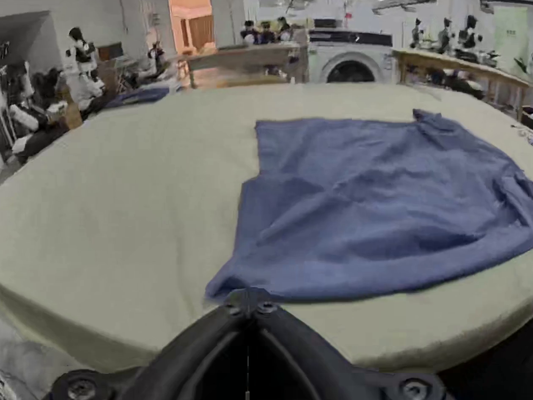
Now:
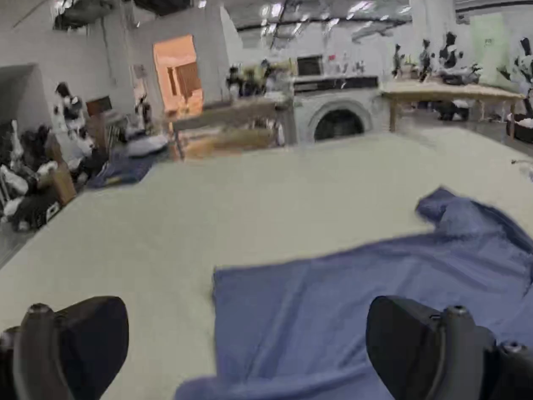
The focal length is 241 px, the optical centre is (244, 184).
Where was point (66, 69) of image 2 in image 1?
[78, 16]
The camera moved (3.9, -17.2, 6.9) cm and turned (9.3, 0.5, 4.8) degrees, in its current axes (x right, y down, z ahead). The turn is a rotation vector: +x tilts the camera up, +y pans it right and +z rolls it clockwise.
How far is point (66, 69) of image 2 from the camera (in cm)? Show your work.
Same point in image 1: (78, 16)
Lens distortion: too large to triangulate
Estimated depth: about 383.4 cm
